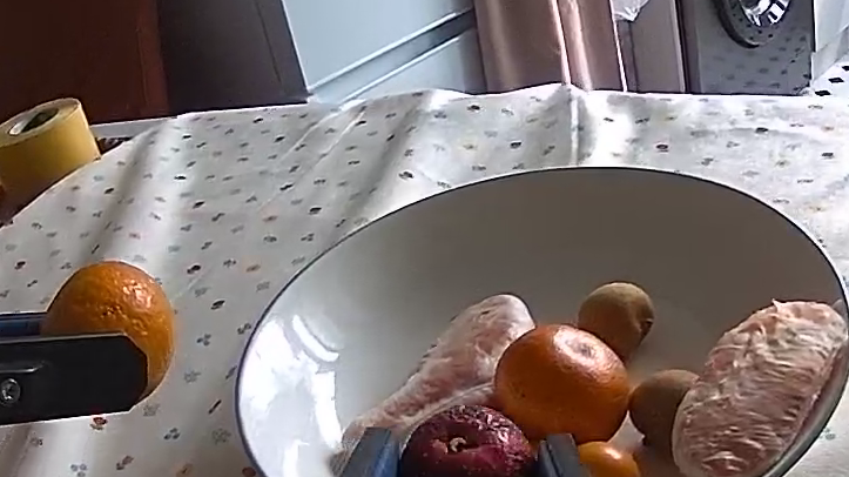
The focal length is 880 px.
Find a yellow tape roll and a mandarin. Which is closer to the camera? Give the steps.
Yellow tape roll: at (45, 148), depth ≈ 57.1 cm
Mandarin: at (561, 383), depth ≈ 26.2 cm
Compare the depths: 26.2 < 57.1
Closer: mandarin
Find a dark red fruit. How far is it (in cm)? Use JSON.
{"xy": [467, 468], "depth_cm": 12.4}
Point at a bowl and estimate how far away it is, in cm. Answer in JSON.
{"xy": [567, 195], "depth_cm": 36.9}
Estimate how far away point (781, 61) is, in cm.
199.8
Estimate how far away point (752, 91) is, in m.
1.939
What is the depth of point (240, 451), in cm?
31.0
